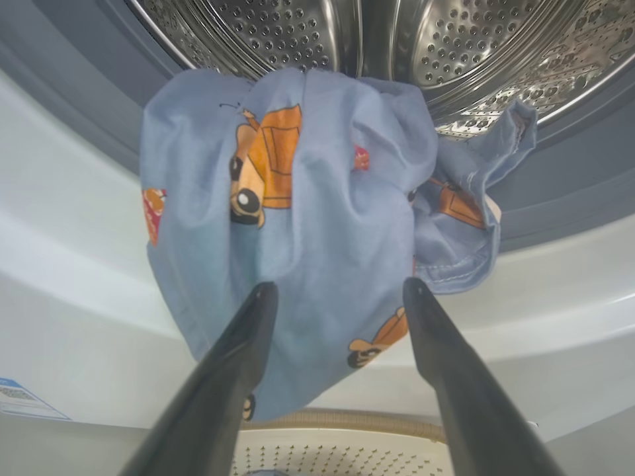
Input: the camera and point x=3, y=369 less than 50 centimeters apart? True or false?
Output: true
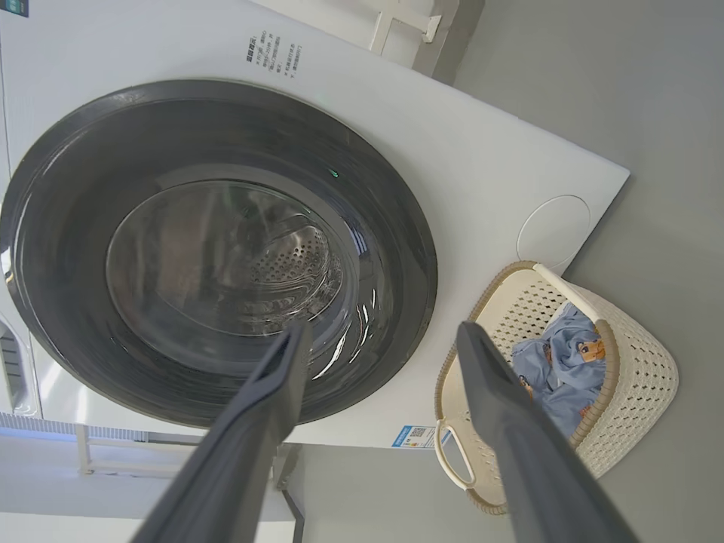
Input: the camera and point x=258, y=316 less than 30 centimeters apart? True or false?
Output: false
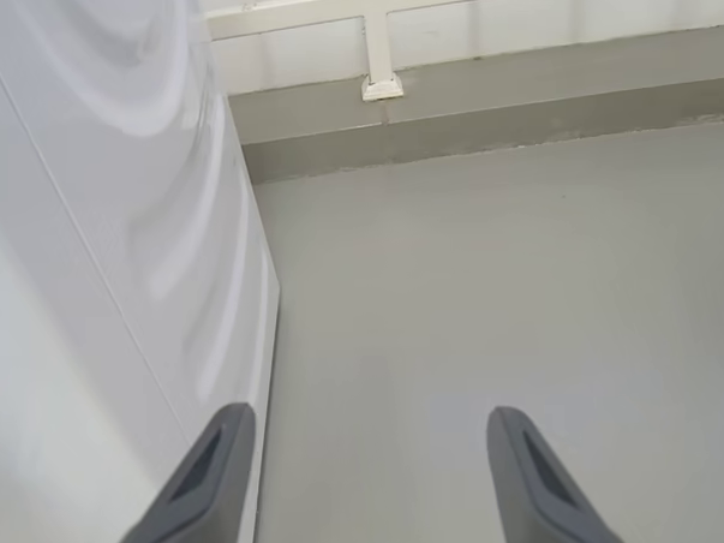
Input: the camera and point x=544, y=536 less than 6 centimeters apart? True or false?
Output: false
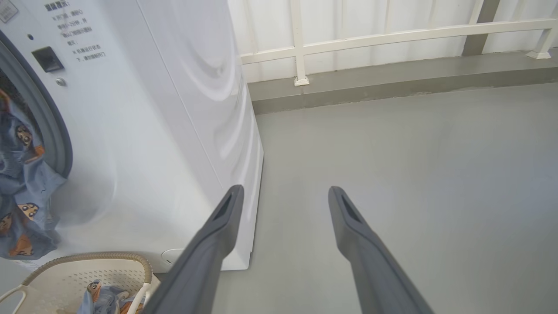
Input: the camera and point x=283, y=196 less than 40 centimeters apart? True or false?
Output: false
